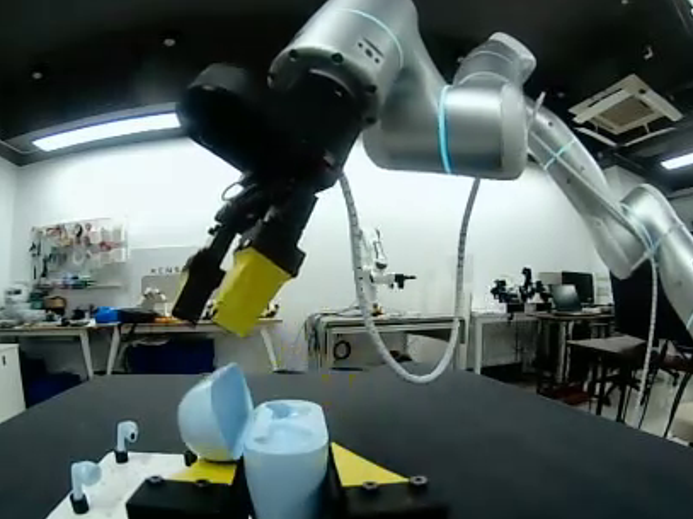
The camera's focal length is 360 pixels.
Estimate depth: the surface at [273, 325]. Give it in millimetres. 2711 millimetres
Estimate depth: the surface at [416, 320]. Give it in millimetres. 2273 millimetres
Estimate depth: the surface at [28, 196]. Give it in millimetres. 2637 millimetres
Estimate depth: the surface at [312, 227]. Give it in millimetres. 3173 millimetres
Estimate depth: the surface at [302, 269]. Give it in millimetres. 3079 millimetres
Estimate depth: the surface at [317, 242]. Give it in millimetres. 3154 millimetres
